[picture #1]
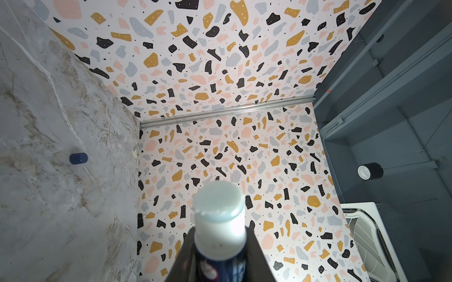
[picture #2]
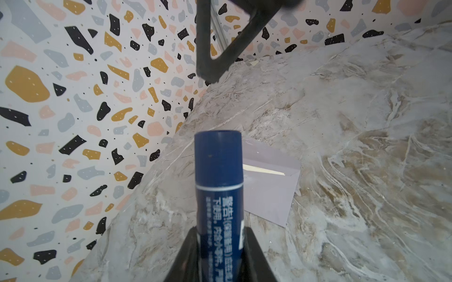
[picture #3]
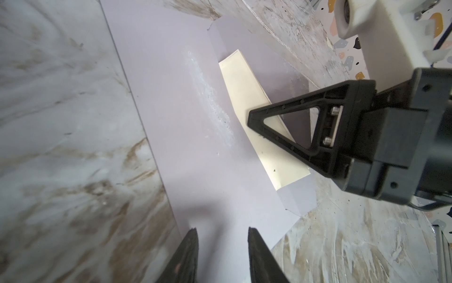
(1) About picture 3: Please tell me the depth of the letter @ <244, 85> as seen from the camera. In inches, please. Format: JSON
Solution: {"answer_in": 6.4}
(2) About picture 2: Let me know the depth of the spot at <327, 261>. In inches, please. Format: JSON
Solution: {"answer_in": 9.1}
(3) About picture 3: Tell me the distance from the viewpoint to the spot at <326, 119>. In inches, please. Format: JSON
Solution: {"answer_in": 4.8}
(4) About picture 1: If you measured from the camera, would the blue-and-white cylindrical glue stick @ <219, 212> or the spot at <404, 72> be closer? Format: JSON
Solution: {"answer": "blue-and-white cylindrical glue stick @ <219, 212>"}
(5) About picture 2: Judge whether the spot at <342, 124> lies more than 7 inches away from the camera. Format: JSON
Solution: {"answer": true}
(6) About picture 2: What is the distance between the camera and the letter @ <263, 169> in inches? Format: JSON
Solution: {"answer_in": 14.1}
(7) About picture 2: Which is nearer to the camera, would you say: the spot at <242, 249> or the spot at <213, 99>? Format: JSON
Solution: {"answer": "spot at <242, 249>"}
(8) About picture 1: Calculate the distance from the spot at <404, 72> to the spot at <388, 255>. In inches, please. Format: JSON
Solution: {"answer_in": 75.8}
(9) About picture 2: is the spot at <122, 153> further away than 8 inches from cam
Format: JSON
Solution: {"answer": true}
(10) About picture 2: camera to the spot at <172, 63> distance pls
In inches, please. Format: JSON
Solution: {"answer_in": 22.8}
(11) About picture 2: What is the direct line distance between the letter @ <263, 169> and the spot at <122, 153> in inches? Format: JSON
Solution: {"answer_in": 16.9}
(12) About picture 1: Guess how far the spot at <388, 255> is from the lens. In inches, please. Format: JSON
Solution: {"answer_in": 71.5}
